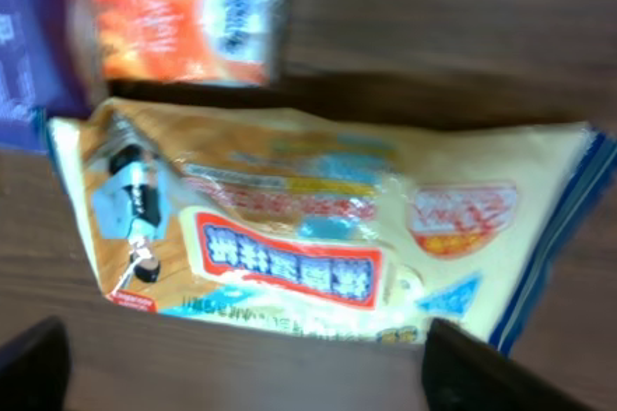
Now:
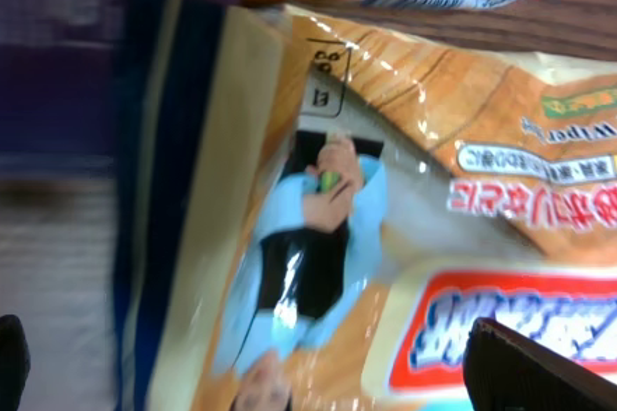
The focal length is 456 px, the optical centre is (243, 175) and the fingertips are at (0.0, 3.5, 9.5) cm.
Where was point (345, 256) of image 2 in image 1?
[158, 200]
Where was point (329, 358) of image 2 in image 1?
[169, 246]
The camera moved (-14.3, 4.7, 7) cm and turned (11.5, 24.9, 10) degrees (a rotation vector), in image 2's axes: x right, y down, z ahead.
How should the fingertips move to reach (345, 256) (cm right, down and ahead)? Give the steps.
Same point in image 1: (158, 200)
Lens distortion: small
Corrected for the turn = (158, 200) rotated by (-11.5, -24.9, -10) degrees = (-73, 349)
Parallax in x = -73 - 345 = -418 px
Pixels from centre = -73 - 243 = -316 px
Depth = (focal length * move right - pixels from centre * move ahead) / parallax = (456 * (-14.3) - (-316) * 7) / (-418) = (-6520.8 - (-2212)) / (-418) = -4308.8 / (-418) = 10.3 cm
Right of the camera = (x - centre x) * depth / focal length = (345 - 243) * 10.3 / 456 = 2.3 cm
Down from the camera = (y - centre y) * depth / focal length = (256 - 175) * 10.3 / 456 = 1.8 cm
Offset = (right, down, depth) - fingertips = (2.3, 1.8, 10.3) - (0.0, 3.5, 9.5) = (2.3, -1.7, 0.8) cm
Would the fingertips close on that exact spot? maybe
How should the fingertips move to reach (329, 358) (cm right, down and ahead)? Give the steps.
Same point in image 1: (169, 246)
Lens distortion: small
Corrected for the turn = (169, 246) rotated by (-11.5, -24.9, -10) degrees = (-51, 405)
Parallax in x = -51 - 329 = -380 px
Pixels from centre = -51 - 243 = -294 px
Depth = (focal length * move right - pixels from centre * move ahead) / parallax = (456 * (-14.3) - (-294) * 7) / (-380) = (-6520.8 - (-2058)) / (-380) = -4462.8 / (-380) = 11.7 cm
Right of the camera = (x - centre x) * depth / focal length = (329 - 243) * 11.7 / 456 = 2.2 cm
Down from the camera = (y - centre y) * depth / focal length = (358 - 175) * 11.7 / 456 = 4.7 cm
Offset = (right, down, depth) - fingertips = (2.2, 4.7, 11.7) - (0.0, 3.5, 9.5) = (2.2, 1.2, 2.2) cm
Would the fingertips close on that exact spot? no
